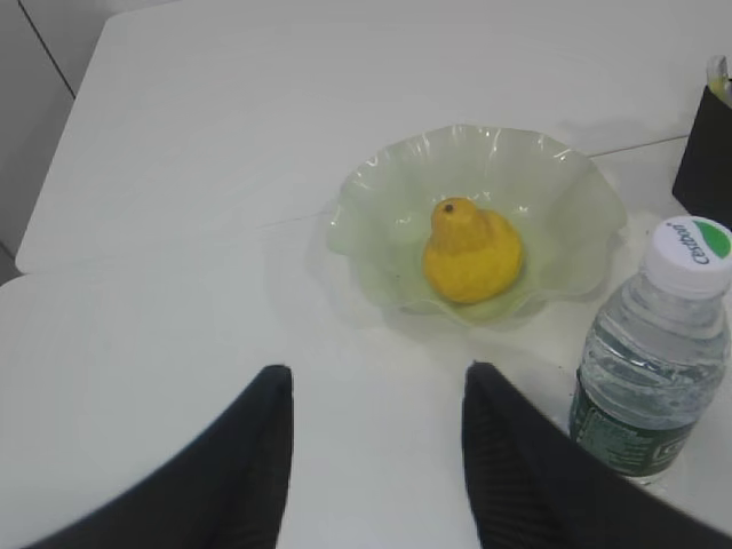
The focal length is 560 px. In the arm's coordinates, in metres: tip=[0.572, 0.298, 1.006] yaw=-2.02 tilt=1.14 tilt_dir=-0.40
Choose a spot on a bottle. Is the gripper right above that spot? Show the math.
Bottle: pixel (654, 343)
Going straight down, the gripper lands: below the picture
Error right in the picture ≈ 0.112 m
Error up in the picture ≈ 0.085 m
Picture right, in the arm's axes = (cos(yaw), sin(yaw)) = (cos(-2.02), sin(-2.02)) = (-0.434, -0.901)
Picture up, in the arm's axes = (-sin(yaw), cos(yaw)) = (0.901, -0.434)
Move = error right × picture right + error up × picture up = 0.112 × (-0.434, -0.901) + 0.085 × (0.901, -0.434) = (0.028, -0.138) m
New position = tip + move = (0.572, 0.298) + (0.028, -0.138) = (0.600, 0.160) m
Distance to move = √(0.028² + (-0.138)²) = 0.141 m
Lined up (within 0.02 m)? 0.141 ≥ 0.02, so no
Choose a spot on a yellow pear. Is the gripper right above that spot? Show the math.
Yellow pear: pixel (471, 251)
Going straight down, the gripper lands: below the picture
Error right in the picture ≈ 0.051 m
Error up in the picture ≈ 0.217 m
Picture right, in the arm's axes = (cos(yaw), sin(yaw)) = (cos(-2.02), sin(-2.02)) = (-0.434, -0.901)
Picture up, in the arm's axes = (-sin(yaw), cos(yaw)) = (0.901, -0.434)
Move = error right × picture right + error up × picture up = 0.051 × (-0.434, -0.901) + 0.217 × (0.901, -0.434) = (0.173, -0.140) m
New position = tip + move = (0.572, 0.298) + (0.173, -0.140) = (0.745, 0.158) m
Distance to move = √(0.173² + (-0.140)²) = 0.223 m
Lined up (within 0.02 m)? 0.223 ≥ 0.02, so no
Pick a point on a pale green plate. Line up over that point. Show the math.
Pale green plate: pixel (572, 200)
Going straight down, the gripper lands: below the picture
Error right in the picture ≈ 0.140 m
Error up in the picture ≈ 0.287 m
Picture right, in the arm's axes = (cos(yaw), sin(yaw)) = (cos(-2.02), sin(-2.02)) = (-0.434, -0.901)
Picture up, in the arm's axes = (-sin(yaw), cos(yaw)) = (0.901, -0.434)
Move = error right × picture right + error up × picture up = 0.140 × (-0.434, -0.901) + 0.287 × (0.901, -0.434) = (0.198, -0.251) m
New position = tip + move = (0.572, 0.298) + (0.198, -0.251) = (0.770, 0.047) m
Distance to move = √(0.198² + (-0.251)²) = 0.320 m
Lined up already (within 0.02 m)? 0.320 ≥ 0.02, so no
